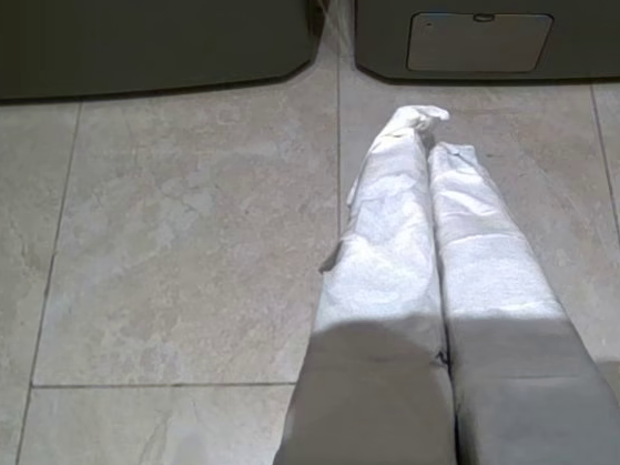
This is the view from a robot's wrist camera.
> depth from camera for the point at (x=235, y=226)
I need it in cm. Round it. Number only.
92
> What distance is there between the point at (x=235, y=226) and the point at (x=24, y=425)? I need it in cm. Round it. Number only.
33
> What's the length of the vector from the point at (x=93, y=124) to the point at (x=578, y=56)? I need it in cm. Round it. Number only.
66
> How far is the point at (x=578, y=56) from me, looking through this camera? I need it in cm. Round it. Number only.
90
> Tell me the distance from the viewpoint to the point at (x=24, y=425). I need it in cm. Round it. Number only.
85
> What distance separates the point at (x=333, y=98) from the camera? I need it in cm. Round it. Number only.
99
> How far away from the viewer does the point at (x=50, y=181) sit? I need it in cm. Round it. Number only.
97
